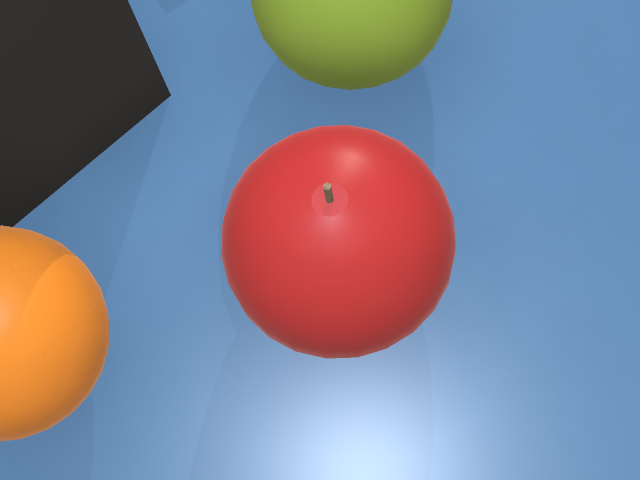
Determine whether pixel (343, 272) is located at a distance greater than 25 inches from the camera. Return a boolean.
false
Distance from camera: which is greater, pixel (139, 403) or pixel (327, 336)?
pixel (139, 403)
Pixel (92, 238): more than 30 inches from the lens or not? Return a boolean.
false
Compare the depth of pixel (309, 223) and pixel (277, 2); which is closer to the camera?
pixel (309, 223)
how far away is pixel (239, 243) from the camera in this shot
13.1 inches
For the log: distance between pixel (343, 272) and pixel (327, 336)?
1.0 inches
